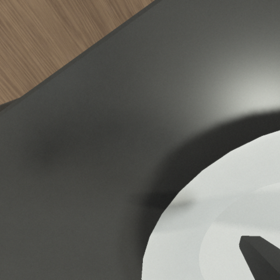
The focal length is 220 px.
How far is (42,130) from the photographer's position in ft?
0.35

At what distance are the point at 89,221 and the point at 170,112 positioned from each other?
8.0 centimetres

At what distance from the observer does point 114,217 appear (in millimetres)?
131

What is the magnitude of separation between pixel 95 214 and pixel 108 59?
0.09m

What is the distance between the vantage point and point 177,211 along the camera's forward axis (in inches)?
4.57

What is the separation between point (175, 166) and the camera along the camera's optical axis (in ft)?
0.41

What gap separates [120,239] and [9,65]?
85.1 centimetres

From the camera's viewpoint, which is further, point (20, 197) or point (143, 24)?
point (20, 197)

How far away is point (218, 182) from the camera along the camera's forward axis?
0.12m

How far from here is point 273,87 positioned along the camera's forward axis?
0.12m

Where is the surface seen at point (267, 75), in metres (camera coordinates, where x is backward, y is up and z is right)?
(-0.113, 0.032, 0.063)

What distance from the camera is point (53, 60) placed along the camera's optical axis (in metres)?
0.78

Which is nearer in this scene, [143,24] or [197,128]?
[143,24]

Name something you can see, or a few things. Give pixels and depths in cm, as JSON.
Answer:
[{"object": "plate", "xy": [234, 208], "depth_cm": 13.4}]

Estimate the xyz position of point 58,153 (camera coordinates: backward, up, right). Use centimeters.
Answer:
(-11.3, -0.7, -4.4)

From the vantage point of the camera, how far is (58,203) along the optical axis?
123 millimetres

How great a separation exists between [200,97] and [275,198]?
0.08 metres
